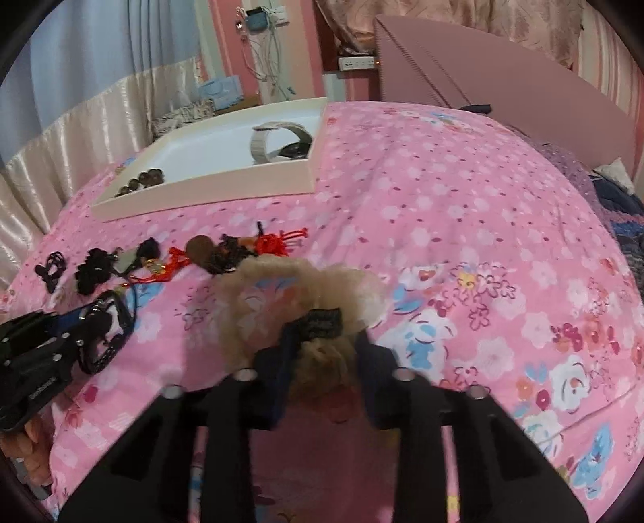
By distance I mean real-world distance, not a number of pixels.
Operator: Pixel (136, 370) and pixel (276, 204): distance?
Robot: That's roughly 0.168 meters.
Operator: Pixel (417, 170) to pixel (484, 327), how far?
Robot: They're about 0.155 meters apart.
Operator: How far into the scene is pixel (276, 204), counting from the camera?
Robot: About 0.203 meters.
